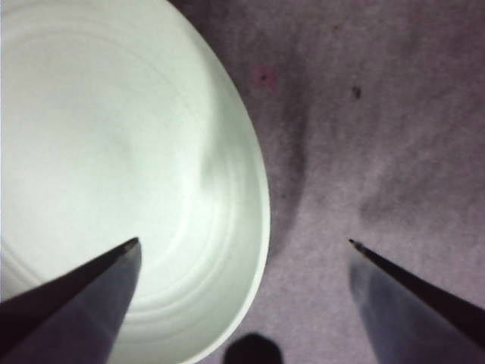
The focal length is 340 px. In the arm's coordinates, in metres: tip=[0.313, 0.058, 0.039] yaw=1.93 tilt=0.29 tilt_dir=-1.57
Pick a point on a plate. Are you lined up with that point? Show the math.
Plate: at (129, 138)
Spot straight below the gripper: (252, 239)
Error right in the image ≈ -0.067 m
Error up in the image ≈ 0.036 m
Image right, in the arm's axes = (cos(yaw), sin(yaw)) = (cos(1.93), sin(1.93)) = (-0.352, 0.936)
Image up, in the arm's axes = (-sin(yaw), cos(yaw)) = (-0.936, -0.352)
Move = error right × image right + error up × image up = -0.067 × (-0.352, 0.936) + 0.036 × (-0.936, -0.352) = (-0.010, -0.075) m
New position = tip + move = (0.313, 0.058) + (-0.010, -0.075) = (0.303, -0.017) m
Length of the move = √((-0.010)² + (-0.075)²) = 0.076 m
Lined up (within 0.02 m)? 0.076 ≥ 0.02, so no
